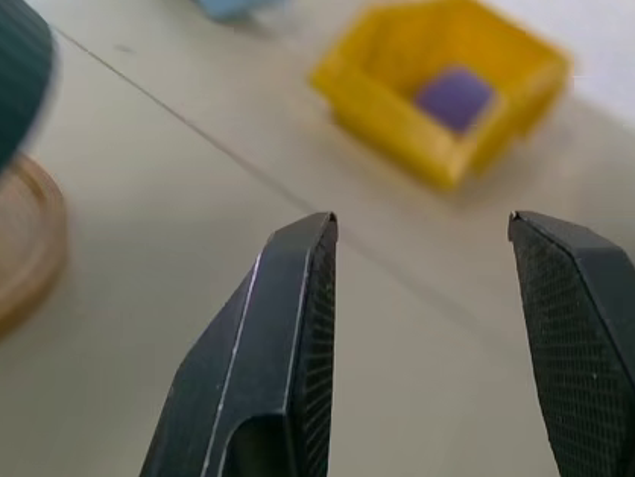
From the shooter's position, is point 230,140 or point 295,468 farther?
point 230,140

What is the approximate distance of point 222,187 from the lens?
0.340 meters

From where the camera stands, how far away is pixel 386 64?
0.406m

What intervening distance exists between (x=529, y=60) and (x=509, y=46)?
0.018 meters

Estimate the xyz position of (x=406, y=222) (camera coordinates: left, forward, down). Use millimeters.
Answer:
(-55, 367, -10)

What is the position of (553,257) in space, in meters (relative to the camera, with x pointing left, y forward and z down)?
(-0.031, 0.077, 0.003)

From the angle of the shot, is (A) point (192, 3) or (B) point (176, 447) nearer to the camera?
(B) point (176, 447)

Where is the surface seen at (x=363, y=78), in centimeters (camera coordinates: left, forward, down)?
(-2.9, 36.0, -9.8)

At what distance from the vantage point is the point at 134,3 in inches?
17.17

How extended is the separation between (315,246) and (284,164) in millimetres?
295

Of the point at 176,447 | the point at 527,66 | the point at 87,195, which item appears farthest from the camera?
the point at 527,66

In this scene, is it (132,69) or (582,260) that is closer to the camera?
(582,260)

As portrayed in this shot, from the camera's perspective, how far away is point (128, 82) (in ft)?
1.242

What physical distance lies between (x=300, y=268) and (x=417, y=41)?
1.261 ft

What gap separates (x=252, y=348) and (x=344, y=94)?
1.031 feet

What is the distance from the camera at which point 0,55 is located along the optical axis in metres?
0.160

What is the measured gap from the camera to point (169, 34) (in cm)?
42.5

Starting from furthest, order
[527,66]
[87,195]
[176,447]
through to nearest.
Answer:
[527,66]
[87,195]
[176,447]

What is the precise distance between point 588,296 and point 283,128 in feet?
1.125

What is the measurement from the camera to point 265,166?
0.364 metres

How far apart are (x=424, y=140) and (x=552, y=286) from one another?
0.943ft

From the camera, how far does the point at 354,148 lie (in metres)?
0.404

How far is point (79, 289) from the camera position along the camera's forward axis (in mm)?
261
